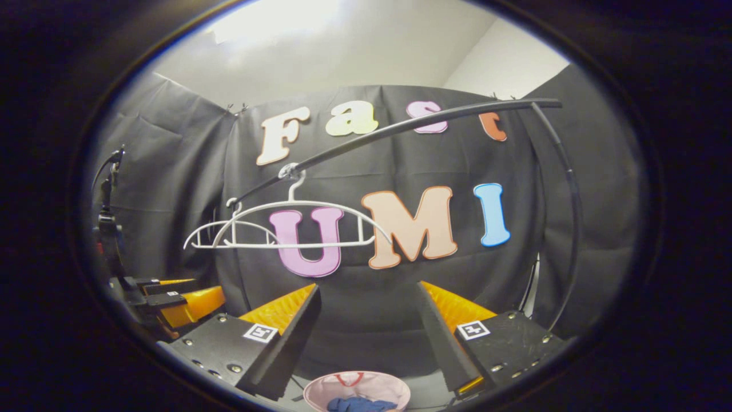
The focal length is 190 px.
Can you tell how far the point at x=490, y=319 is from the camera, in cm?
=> about 6.6 cm
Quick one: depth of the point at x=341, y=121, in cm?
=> about 74.5 cm
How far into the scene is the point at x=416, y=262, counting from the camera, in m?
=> about 0.608 m
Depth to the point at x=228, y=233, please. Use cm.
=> about 59.2 cm
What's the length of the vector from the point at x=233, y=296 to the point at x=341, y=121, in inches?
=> about 39.9 in
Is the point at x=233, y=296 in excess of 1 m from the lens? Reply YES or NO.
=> NO
